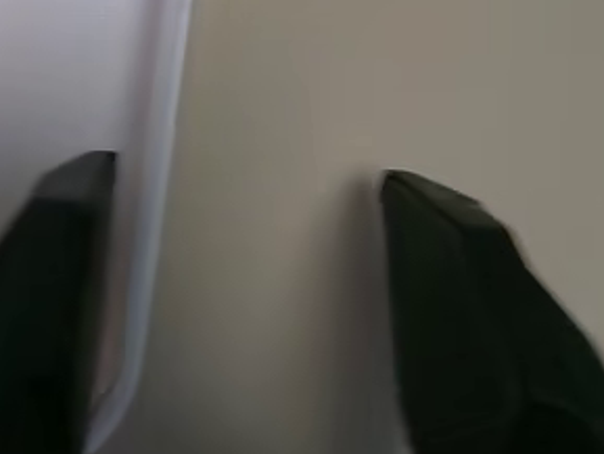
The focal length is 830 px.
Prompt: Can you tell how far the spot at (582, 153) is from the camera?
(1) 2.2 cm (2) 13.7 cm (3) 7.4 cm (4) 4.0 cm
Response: (2) 13.7 cm

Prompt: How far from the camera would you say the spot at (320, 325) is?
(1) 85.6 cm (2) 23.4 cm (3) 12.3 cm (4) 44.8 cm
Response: (3) 12.3 cm

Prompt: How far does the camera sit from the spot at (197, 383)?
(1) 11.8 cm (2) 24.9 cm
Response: (1) 11.8 cm

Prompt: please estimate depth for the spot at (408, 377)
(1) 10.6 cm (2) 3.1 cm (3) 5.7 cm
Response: (1) 10.6 cm

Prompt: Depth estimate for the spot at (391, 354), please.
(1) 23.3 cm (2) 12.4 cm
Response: (2) 12.4 cm

